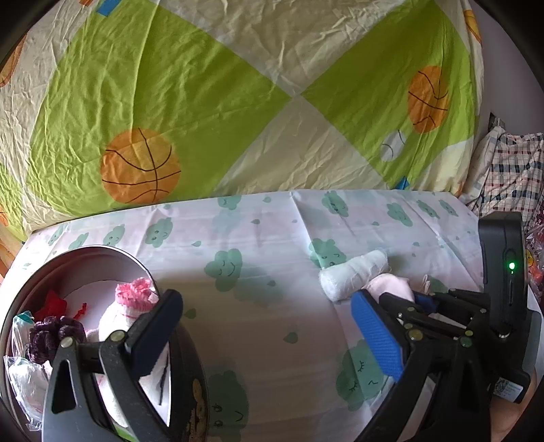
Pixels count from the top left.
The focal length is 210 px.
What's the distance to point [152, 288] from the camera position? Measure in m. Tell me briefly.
The camera depth at point [152, 288] is 0.133m.

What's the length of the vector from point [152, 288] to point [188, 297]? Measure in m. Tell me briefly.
As the crow flies, point [152, 288] to point [188, 297] is 0.077m.

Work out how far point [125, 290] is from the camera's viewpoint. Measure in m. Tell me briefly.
Point [125, 290] has a depth from the camera of 0.106m.

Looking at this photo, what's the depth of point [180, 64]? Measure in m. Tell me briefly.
The distance between the lens and point [180, 64] is 0.183m.

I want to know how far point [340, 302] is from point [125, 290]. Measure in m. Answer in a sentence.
The vector from point [340, 302] to point [125, 290] has a length of 0.193m.

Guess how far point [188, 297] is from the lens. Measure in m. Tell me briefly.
Measured from the camera, point [188, 297] is 0.205m away.

